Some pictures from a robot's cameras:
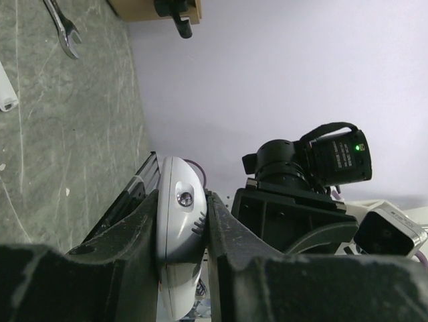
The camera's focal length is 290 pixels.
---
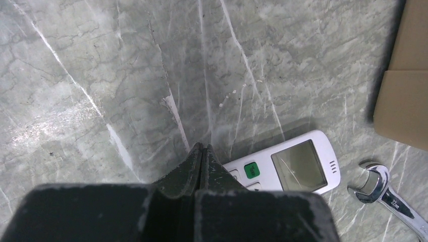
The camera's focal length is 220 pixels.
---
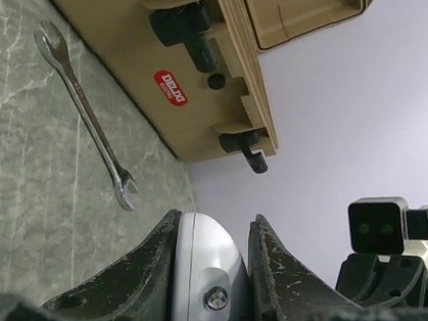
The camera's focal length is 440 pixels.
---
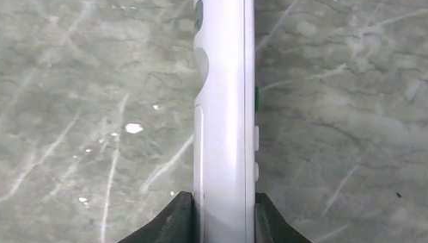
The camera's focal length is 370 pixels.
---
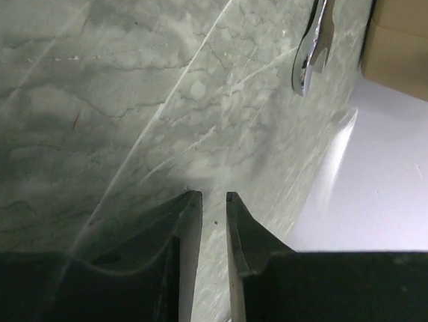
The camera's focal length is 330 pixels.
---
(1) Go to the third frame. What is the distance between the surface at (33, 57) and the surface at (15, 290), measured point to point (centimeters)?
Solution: 21.5 cm
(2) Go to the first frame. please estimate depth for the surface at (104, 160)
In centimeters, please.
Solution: 46.7 cm
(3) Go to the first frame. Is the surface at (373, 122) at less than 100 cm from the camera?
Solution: Yes
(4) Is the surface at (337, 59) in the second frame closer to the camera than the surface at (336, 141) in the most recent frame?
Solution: Yes
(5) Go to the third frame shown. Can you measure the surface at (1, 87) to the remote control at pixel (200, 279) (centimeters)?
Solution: 31.6 cm
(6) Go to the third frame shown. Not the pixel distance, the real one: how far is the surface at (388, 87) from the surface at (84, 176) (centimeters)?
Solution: 61.1 cm
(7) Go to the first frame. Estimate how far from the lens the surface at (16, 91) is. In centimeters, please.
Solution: 27.4 cm
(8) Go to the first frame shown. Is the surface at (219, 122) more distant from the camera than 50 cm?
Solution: Yes
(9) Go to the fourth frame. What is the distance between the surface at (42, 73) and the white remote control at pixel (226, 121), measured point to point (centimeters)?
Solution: 11.3 cm
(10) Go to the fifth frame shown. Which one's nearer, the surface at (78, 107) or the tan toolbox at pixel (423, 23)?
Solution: The surface at (78, 107)
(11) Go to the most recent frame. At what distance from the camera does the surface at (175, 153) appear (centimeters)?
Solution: 12.2 cm
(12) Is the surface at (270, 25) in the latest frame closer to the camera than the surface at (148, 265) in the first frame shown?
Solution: No
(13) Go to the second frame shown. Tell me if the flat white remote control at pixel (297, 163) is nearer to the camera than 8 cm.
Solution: No
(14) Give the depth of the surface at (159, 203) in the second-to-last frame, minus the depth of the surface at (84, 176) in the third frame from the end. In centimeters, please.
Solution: -26.3 cm
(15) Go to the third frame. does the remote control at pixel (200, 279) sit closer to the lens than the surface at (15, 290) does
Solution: Yes
